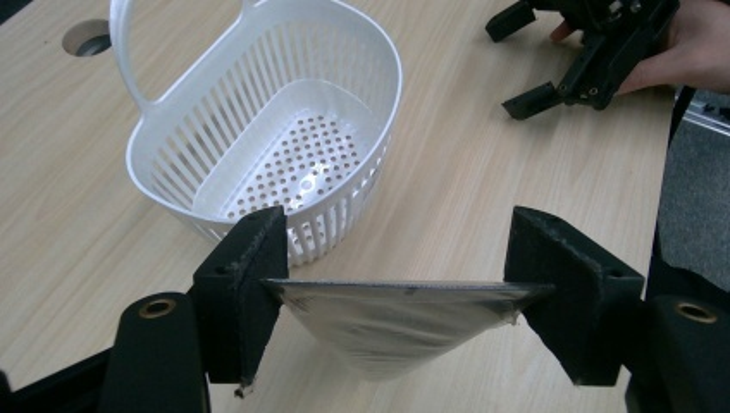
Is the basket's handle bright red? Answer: No, the handle is white.
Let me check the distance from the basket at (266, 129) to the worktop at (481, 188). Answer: approximately 17.5 cm
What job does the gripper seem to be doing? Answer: Probably putting the held item into a basket.
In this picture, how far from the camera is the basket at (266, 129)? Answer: approximately 29.1 cm
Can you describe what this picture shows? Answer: Two black gripper fingers hold a thin, greyish packet-like item above a light wood-grain table, with a white slotted plastic basket just beyond it. At the top right, a hand is next to another black gripper, and part of a grey floor shows past the table edge.
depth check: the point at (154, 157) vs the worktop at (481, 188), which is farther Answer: the worktop at (481, 188)
